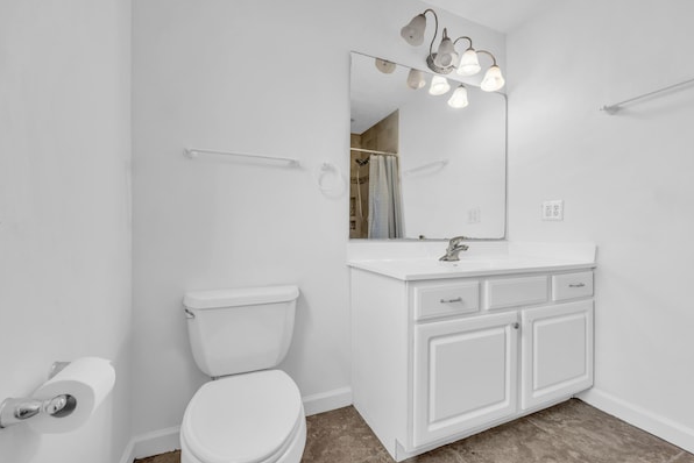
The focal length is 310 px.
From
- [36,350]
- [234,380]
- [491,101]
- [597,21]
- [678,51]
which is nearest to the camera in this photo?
[36,350]

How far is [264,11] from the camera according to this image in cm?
152

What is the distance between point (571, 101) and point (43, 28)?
228cm

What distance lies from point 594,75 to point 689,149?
2.03 ft

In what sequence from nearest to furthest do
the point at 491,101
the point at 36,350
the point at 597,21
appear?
the point at 36,350 < the point at 597,21 < the point at 491,101

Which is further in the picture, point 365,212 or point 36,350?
point 365,212

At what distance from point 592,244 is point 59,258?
87.8 inches

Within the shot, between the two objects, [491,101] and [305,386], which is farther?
[491,101]

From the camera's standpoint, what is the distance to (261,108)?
1.51 metres

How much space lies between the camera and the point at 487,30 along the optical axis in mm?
2102

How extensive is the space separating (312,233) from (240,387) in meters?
0.77

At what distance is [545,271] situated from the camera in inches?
59.7

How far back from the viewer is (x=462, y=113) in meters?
2.03

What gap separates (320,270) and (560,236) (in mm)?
1437

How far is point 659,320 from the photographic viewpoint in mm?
1433

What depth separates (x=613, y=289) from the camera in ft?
5.27

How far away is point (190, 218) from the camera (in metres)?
1.39

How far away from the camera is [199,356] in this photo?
50.7 inches

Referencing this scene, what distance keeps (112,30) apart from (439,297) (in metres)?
1.56

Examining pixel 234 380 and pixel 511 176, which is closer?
pixel 234 380

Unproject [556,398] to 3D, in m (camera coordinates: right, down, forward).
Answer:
(1.04, 0.83, 1.53)

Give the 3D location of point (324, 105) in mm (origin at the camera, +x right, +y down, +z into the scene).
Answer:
(-120, -672, 1636)

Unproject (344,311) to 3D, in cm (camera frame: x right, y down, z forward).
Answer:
(-1, 44, 169)
